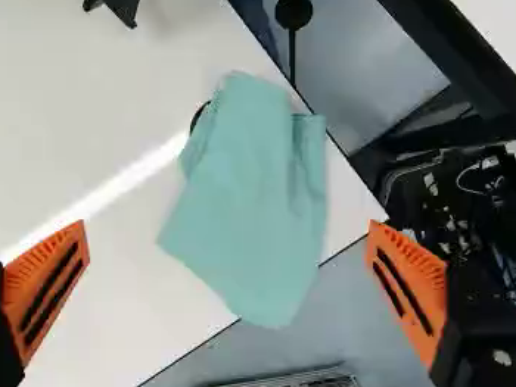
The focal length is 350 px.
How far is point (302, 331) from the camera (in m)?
1.15
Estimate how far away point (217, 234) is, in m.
0.40
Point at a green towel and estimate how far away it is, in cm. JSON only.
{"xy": [245, 225], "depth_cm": 39.8}
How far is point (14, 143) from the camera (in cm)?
45.5
